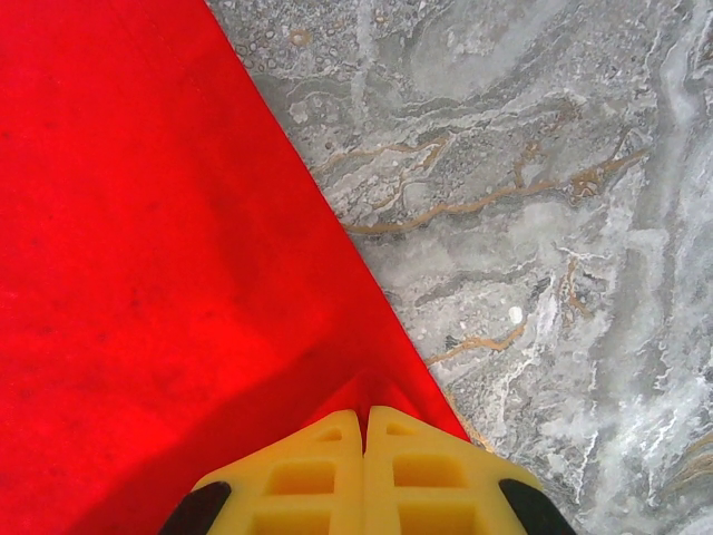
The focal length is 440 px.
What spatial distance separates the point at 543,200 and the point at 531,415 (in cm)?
6.5

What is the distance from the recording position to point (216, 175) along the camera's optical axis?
123mm

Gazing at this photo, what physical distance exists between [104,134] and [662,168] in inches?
6.42

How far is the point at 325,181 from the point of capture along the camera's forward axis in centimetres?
12.6

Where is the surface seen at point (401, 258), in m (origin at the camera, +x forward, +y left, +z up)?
(0.128, -0.013, 0.003)

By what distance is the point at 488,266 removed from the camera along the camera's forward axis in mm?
129

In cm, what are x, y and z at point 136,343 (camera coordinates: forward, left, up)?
(12.6, 6.5, -2.2)

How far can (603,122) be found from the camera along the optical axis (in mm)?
127

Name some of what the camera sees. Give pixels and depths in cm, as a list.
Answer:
- red cloth (145, 223): 12.4 cm

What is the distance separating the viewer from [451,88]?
12.6cm

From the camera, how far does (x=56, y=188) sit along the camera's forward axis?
0.403ft

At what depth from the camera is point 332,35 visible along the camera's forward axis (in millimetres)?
124

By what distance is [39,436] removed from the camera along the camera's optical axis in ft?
0.417

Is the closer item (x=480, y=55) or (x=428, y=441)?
(x=428, y=441)

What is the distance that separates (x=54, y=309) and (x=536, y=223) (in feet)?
0.470

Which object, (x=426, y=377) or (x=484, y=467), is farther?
(x=426, y=377)

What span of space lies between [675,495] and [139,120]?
0.196 m
